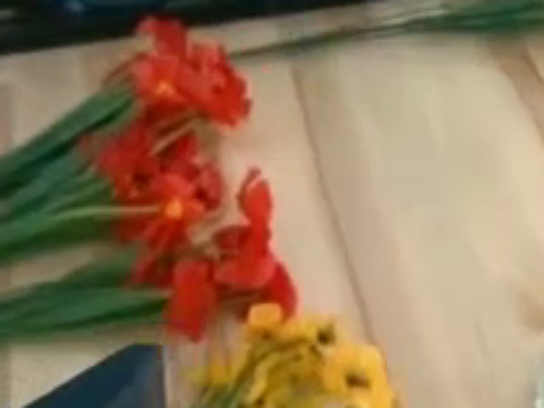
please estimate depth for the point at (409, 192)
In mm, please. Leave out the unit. 508
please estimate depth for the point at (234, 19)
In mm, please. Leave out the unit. 621
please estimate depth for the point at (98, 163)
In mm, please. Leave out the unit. 481
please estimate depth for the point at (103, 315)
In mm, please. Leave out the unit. 447
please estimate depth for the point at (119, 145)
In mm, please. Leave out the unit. 480
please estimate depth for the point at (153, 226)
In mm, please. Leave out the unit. 436
